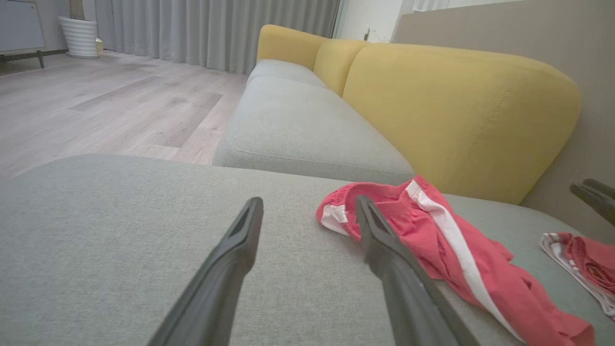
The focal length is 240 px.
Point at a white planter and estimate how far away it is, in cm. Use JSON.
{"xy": [79, 29], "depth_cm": 221.1}
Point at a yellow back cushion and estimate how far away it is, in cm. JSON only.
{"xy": [473, 109], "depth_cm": 56.7}
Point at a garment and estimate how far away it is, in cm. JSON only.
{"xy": [464, 258], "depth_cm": 23.3}
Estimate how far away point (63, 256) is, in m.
0.20
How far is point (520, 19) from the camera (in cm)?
76.7
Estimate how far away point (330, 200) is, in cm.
28.0
